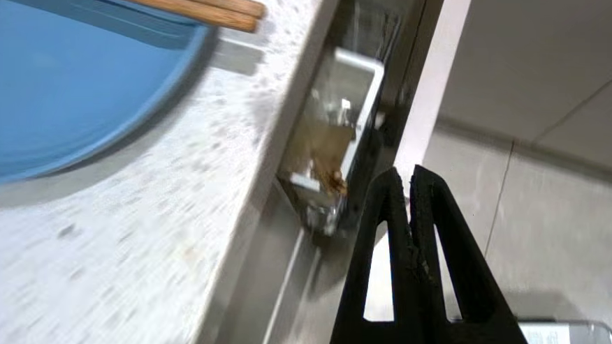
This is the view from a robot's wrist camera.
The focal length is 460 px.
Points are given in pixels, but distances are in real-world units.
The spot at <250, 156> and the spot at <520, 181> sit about 94.4 centimetres from each other.
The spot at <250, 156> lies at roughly 22.9 centimetres from the camera.
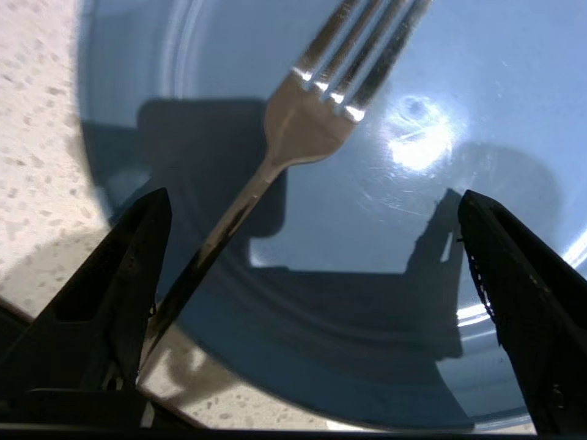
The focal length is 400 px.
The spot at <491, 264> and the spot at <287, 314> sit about 6.5 centimetres from each other.
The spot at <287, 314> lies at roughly 13.5 centimetres from the camera.
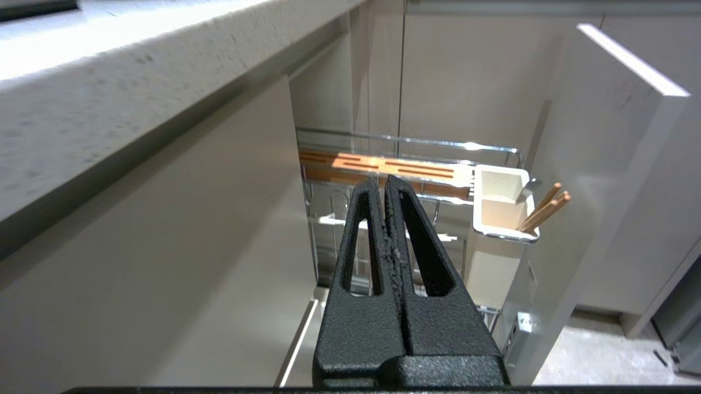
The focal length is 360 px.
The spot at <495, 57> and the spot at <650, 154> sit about 37.1 centimetres from each other.
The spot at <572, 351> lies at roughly 87.7 centimetres from the camera.
